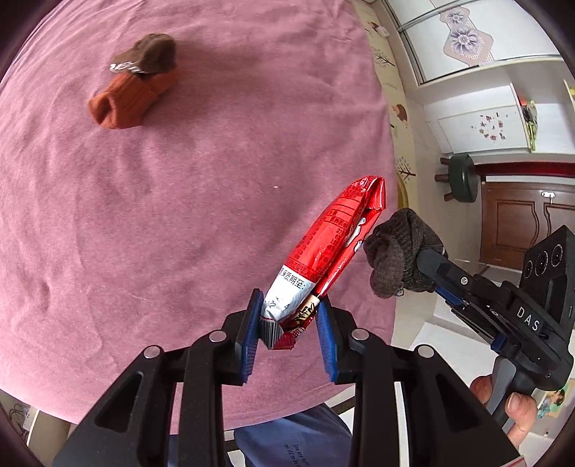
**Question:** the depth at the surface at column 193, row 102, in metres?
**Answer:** 0.159 metres

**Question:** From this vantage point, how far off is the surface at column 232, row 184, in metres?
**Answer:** 0.183 metres

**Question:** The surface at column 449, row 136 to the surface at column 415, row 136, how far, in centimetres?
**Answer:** 32.7 centimetres

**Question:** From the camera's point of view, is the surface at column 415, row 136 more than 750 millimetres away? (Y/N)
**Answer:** Y

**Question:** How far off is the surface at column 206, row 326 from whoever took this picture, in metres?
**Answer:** 0.180 metres

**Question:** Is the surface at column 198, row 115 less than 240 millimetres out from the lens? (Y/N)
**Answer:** Y

